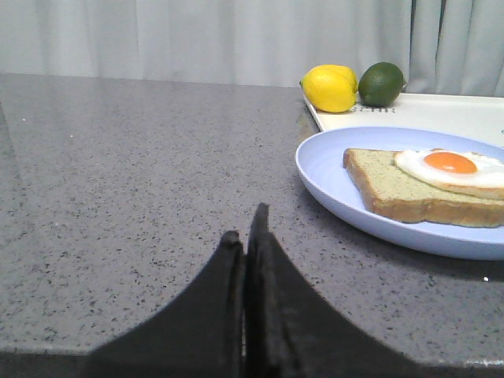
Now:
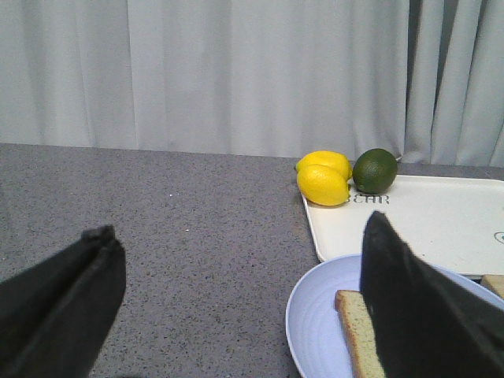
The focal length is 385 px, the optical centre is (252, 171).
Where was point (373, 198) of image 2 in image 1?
[379, 109]
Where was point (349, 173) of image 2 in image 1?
[355, 85]
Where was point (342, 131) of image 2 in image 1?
[346, 59]
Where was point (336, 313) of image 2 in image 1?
[344, 169]
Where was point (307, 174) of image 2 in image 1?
[314, 77]
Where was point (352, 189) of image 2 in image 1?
[358, 105]
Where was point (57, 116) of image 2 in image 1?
[62, 45]
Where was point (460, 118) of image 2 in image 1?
[464, 43]
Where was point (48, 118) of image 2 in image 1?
[53, 48]
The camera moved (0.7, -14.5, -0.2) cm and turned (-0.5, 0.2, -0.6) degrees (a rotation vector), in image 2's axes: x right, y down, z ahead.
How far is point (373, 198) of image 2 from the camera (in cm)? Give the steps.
Match in image 1: (379, 109)
Lens distortion: small
Corrected for the turn = (379, 109) rotated by (0.5, -0.2, 0.6) degrees = (378, 107)
Shift in y = 107 − 198 = -91 px
Pixels from centre = 107 − 171 = -64 px
Depth = (focal length × move down − pixels from centre × move ahead) / shift = (385 × (-14.5) − (-64) × (-0.2)) / (-91) = (-5582.5 − 12.8) / (-91) = -5595.3 / (-91) = 61.5 cm
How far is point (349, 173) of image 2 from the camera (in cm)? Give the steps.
Match in image 1: (355, 85)
Lens distortion: small
Corrected for the turn = (355, 85) rotated by (0.5, -0.2, 0.6) degrees = (355, 83)
Shift in y = 83 − 173 = -90 px
Pixels from centre = 83 − 171 = -88 px
Depth = (focal length × move down − pixels from centre × move ahead) / shift = (385 × (-14.5) − (-88) × (-0.2)) / (-90) = (-5582.5 − 17.6) / (-90) = -5600.1 / (-90) = 62.2 cm
